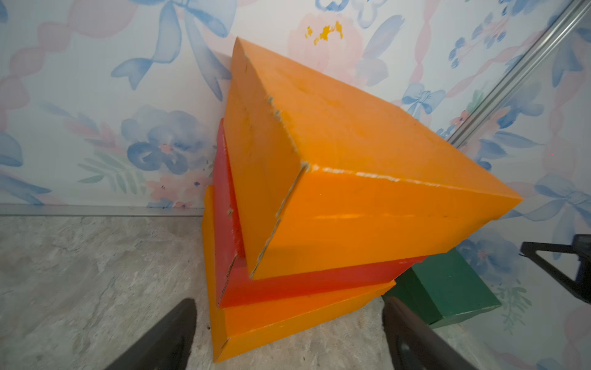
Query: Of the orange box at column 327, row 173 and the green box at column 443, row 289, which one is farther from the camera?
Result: green box
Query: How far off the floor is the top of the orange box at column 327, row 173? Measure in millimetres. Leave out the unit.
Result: 354
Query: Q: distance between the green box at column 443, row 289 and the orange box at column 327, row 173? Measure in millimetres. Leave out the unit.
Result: 514
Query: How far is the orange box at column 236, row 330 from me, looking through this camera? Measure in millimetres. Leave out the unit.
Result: 251
